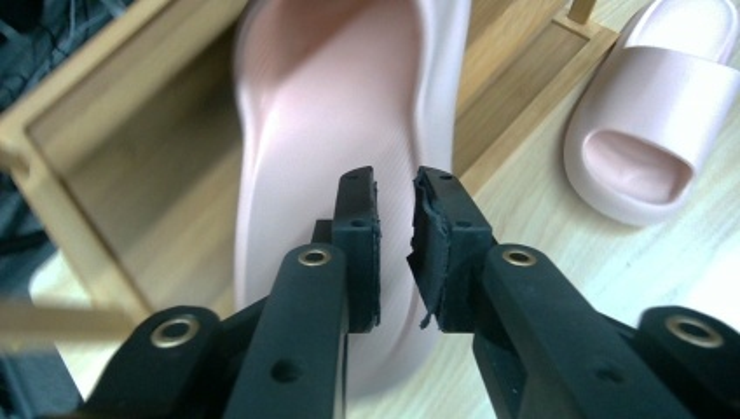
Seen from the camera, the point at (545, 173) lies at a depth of 36.6 centimeters.
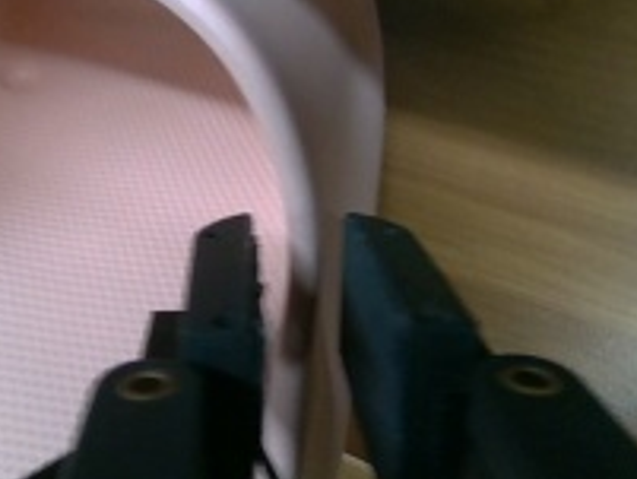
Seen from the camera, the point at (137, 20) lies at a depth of 19.0 centimeters.
